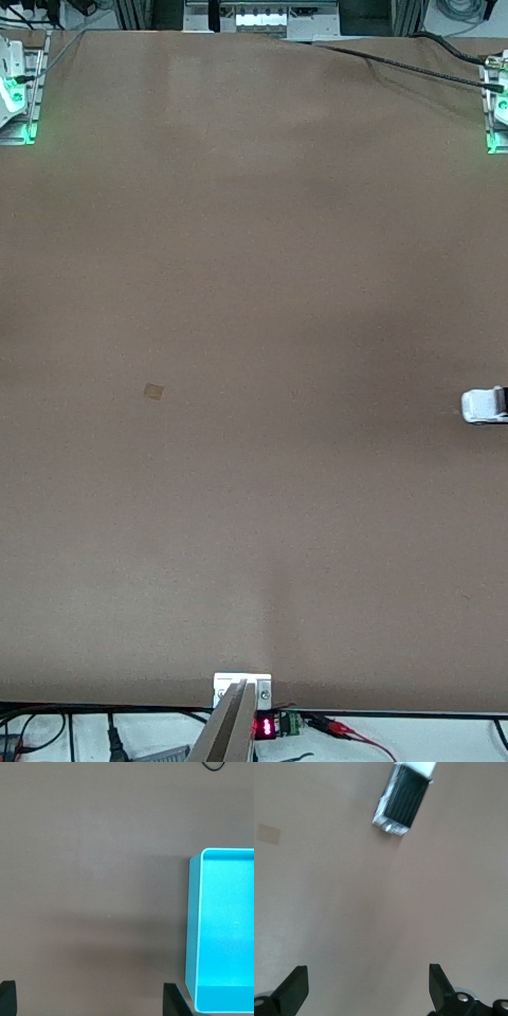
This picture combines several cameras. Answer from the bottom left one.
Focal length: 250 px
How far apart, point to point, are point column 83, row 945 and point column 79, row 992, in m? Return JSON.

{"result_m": 0.117}

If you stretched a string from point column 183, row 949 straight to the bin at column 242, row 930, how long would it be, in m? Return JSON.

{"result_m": 0.141}

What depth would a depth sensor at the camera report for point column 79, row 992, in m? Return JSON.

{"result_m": 0.577}

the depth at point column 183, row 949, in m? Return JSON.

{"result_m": 0.583}

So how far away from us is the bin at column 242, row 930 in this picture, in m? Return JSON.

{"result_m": 0.587}

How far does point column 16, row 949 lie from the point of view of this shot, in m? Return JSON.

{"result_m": 0.563}

